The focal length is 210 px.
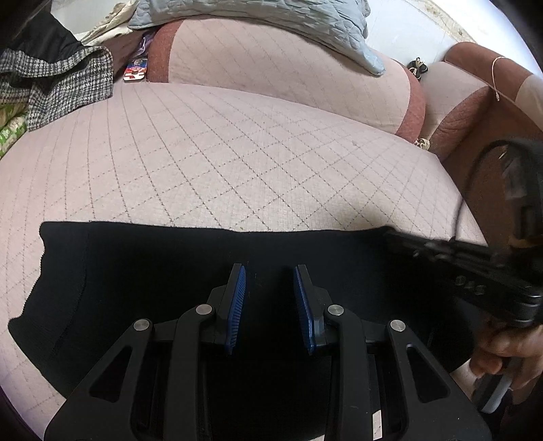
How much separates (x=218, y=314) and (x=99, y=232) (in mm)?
136

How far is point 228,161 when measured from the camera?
221 mm

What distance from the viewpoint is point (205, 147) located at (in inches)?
9.01

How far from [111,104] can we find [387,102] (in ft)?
2.033

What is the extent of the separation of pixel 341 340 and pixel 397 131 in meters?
0.573

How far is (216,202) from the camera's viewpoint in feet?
0.603

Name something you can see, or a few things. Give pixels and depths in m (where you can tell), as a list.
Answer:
- pale blue quilt (272, 20)
- pink quilted sofa seat (238, 152): 0.234 m
- houndstooth garment (57, 84)
- backrest (288, 74): 0.382 m
- brown armrest (475, 102)

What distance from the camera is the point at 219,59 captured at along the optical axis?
360 millimetres

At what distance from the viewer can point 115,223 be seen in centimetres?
14.6

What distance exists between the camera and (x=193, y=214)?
171 mm

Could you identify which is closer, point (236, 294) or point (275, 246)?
point (236, 294)

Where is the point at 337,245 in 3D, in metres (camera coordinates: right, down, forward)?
(0.064, 0.020, 0.188)

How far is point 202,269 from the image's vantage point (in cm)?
14.7

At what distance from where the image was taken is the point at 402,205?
9.85 inches

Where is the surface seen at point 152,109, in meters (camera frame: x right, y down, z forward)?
(-0.193, -0.189, 0.269)

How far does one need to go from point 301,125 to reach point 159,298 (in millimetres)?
316

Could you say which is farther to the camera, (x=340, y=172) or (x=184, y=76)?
(x=184, y=76)
